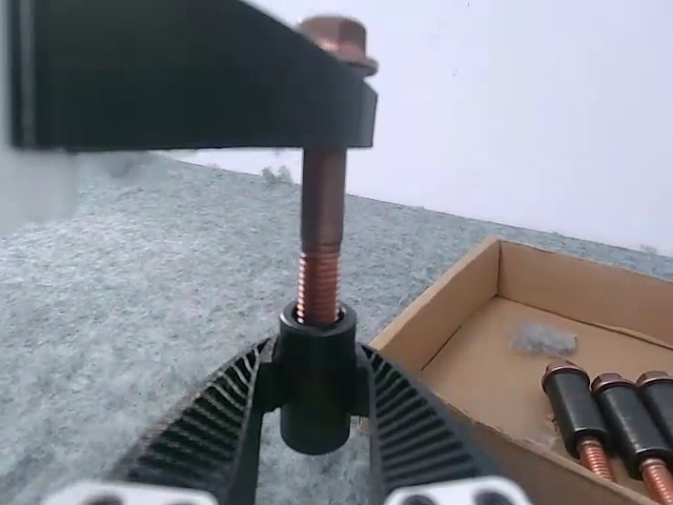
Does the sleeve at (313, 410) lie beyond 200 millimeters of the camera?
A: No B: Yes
A: No
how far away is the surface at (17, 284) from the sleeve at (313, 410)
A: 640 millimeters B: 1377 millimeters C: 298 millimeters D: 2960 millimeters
C: 298 millimeters
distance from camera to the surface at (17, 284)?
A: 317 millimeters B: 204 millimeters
A: 317 millimeters
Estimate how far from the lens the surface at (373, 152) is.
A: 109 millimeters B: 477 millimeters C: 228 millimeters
B: 477 millimeters
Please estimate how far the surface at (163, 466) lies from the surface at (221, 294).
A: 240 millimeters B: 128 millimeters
A: 240 millimeters
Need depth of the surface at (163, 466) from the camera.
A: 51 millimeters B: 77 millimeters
B: 77 millimeters
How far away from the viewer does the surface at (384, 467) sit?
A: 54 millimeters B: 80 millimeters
B: 80 millimeters
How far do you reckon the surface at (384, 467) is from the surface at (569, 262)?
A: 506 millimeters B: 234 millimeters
B: 234 millimeters
